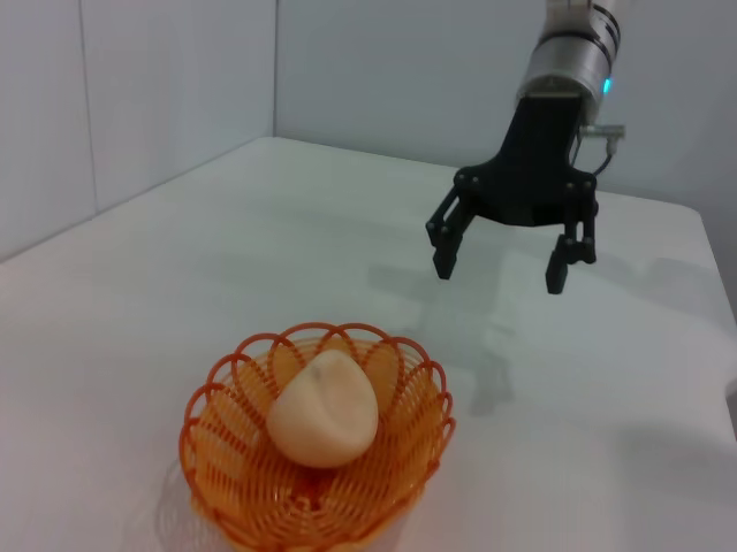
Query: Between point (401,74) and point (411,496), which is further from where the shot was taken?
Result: point (401,74)
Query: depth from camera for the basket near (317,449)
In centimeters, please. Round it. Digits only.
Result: 36
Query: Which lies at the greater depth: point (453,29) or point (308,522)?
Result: point (453,29)
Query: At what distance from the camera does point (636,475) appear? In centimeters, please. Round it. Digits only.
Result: 41
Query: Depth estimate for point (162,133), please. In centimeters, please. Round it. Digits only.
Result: 75
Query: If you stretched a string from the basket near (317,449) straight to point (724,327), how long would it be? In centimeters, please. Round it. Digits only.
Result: 41
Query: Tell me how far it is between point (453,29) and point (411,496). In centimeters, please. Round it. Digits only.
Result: 68
